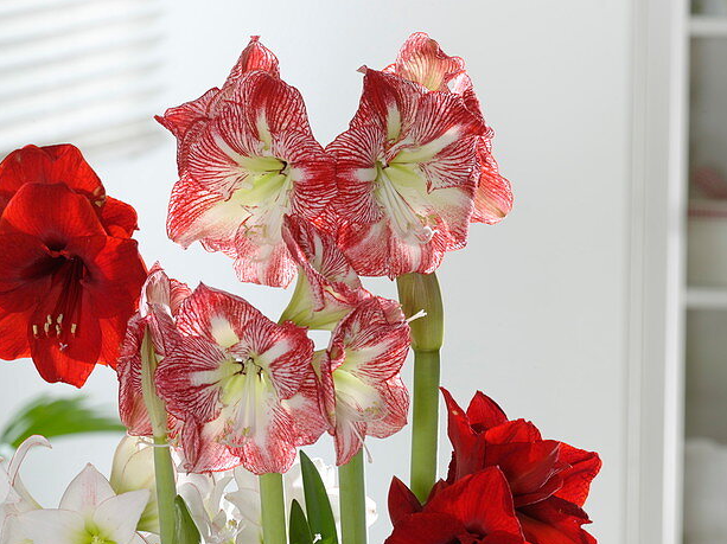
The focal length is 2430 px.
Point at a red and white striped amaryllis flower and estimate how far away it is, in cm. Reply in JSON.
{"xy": [248, 172], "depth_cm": 193.7}
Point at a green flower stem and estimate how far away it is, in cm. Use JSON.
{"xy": [422, 484], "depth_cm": 201.4}
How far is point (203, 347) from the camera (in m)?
1.888
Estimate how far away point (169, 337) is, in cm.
189.1
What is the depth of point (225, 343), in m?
1.889
